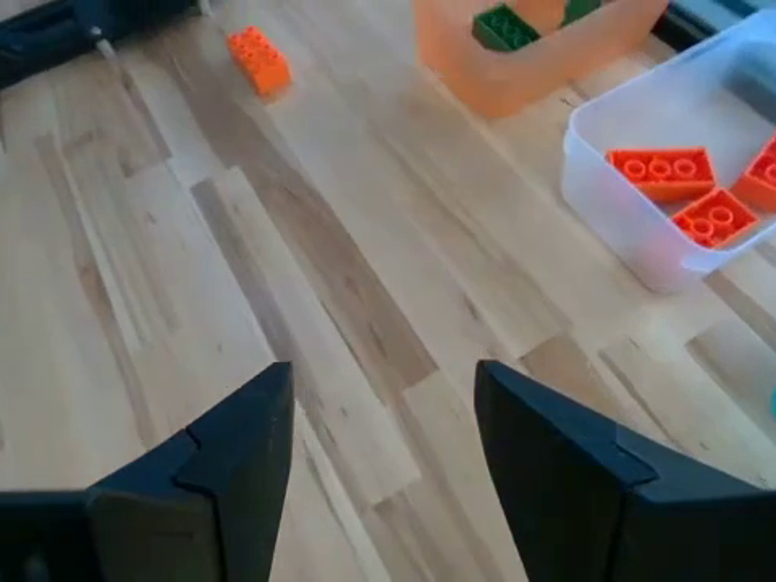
the red-orange block seen at (768, 186) distance along gripper axis	245 millimetres.
offset from gripper axis to the red-orange block seen at (768, 186)	Right: 267 millimetres, up: 1 millimetre.
